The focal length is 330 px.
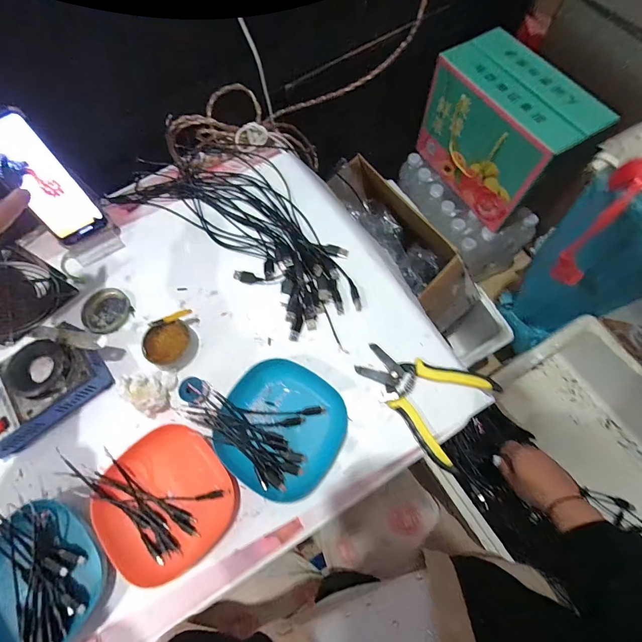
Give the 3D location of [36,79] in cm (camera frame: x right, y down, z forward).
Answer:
(-38.6, -32.8, 45.3)

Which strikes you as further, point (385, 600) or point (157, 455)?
point (157, 455)

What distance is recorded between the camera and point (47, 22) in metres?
0.43

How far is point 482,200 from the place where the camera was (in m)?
0.78

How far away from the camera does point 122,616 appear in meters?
0.34

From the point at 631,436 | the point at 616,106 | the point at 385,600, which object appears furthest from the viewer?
the point at 631,436

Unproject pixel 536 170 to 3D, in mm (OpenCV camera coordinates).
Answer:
(398, -279, 617)

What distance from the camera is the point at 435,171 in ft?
2.84

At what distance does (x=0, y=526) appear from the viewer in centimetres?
35.3

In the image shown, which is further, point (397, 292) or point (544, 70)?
point (544, 70)

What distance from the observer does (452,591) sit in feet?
0.85

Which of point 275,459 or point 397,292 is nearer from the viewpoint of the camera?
point 275,459

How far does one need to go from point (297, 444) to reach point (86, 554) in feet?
0.84

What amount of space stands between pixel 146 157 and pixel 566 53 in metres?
0.84

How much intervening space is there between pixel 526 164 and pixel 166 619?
857 millimetres

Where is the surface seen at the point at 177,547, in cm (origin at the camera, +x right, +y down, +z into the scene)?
(-15.5, 24.4, 36.0)

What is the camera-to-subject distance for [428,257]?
666 millimetres

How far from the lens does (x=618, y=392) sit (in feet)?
2.19

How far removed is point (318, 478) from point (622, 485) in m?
0.71

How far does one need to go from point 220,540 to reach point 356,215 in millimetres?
526

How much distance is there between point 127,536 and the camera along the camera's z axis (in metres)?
0.36

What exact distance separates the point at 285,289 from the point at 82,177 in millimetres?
382

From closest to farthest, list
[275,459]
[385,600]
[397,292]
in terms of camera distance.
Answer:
1. [385,600]
2. [275,459]
3. [397,292]
